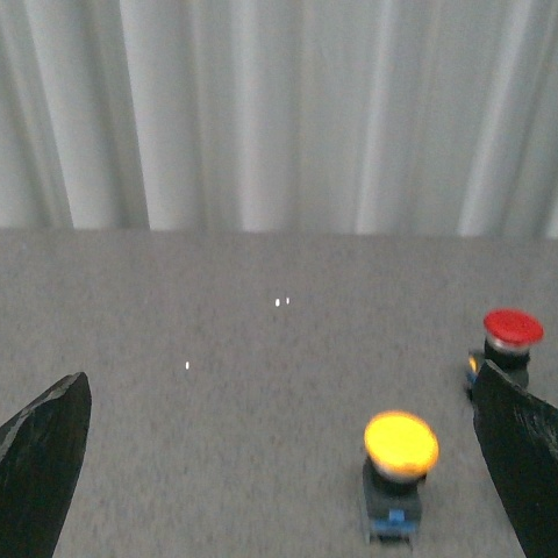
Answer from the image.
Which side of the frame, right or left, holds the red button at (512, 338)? Right
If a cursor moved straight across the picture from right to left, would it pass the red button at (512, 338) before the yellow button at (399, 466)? Yes
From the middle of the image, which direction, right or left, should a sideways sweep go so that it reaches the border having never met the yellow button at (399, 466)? Left
